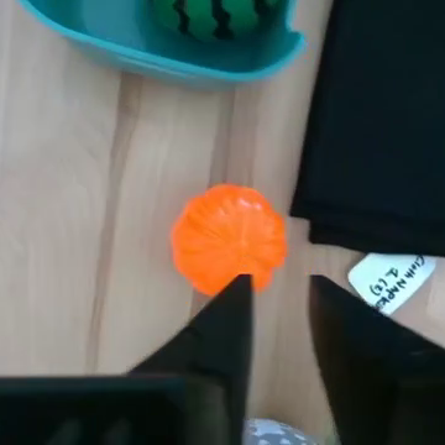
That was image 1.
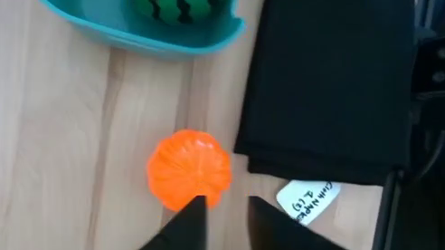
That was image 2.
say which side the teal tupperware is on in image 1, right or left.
left
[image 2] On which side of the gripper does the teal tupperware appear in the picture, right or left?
left
